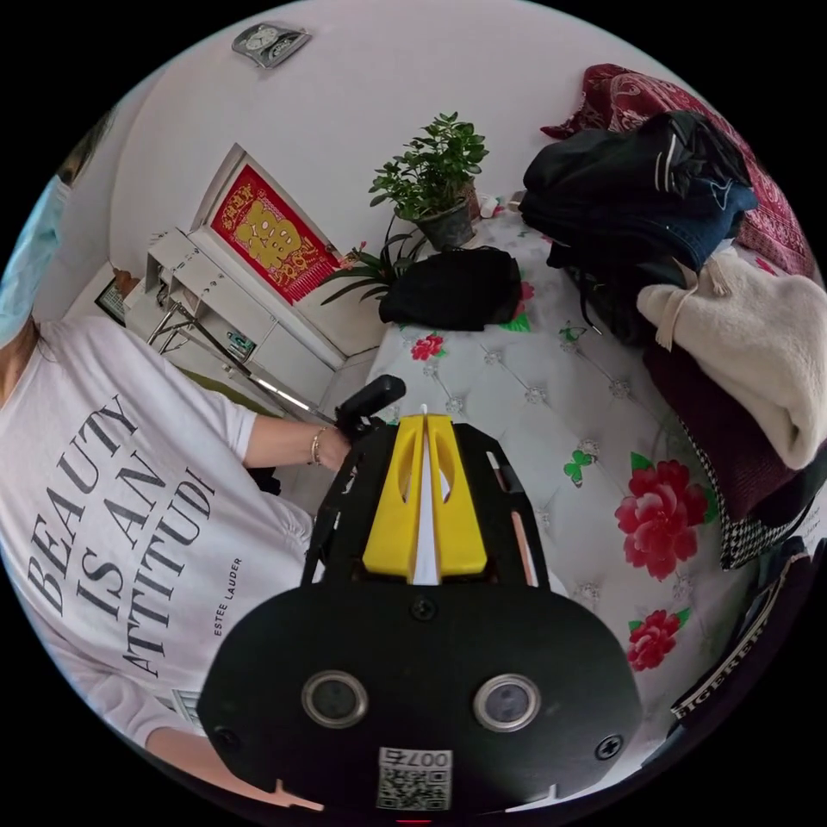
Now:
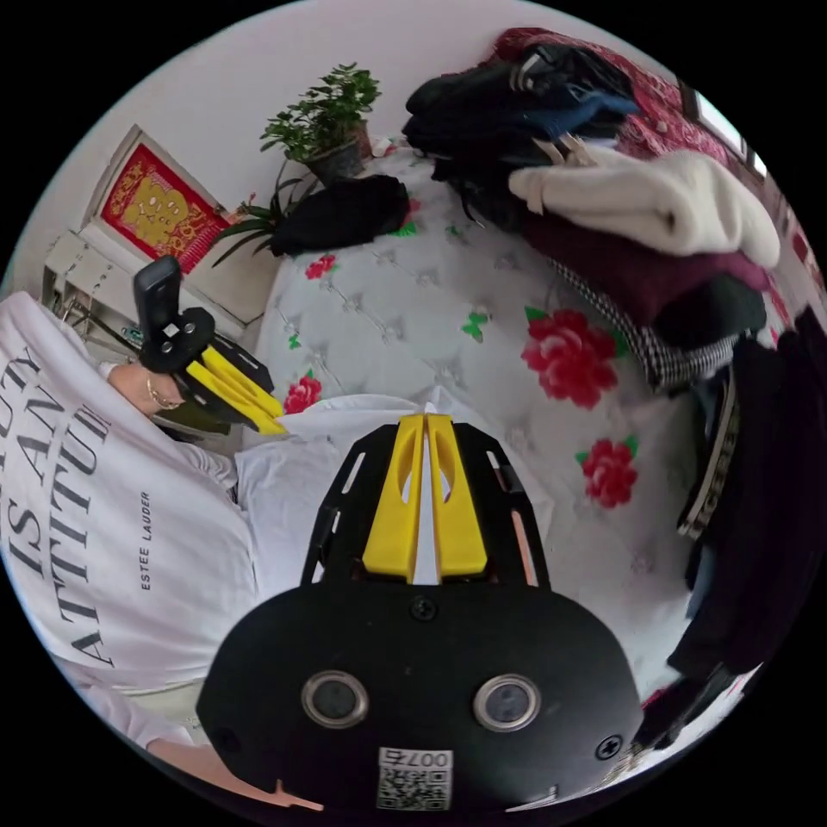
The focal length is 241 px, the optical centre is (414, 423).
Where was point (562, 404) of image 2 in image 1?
[638, 571]
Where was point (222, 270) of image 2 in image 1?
[331, 307]
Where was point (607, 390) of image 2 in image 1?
[683, 560]
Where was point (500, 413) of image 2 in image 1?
[578, 573]
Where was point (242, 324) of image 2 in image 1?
[344, 356]
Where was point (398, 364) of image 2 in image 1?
hidden
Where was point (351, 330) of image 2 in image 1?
hidden
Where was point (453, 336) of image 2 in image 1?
[554, 475]
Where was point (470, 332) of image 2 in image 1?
[571, 473]
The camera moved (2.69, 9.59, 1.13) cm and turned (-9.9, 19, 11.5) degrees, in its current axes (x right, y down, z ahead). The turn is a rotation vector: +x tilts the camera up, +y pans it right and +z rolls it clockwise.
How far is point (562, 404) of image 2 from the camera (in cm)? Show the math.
In image 1: (638, 571)
Lens distortion: too large to triangulate
Depth by eye ≈ 23.3 cm
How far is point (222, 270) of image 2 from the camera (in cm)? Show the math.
In image 1: (331, 307)
Lens distortion: too large to triangulate
Depth by eye ≈ 108.0 cm
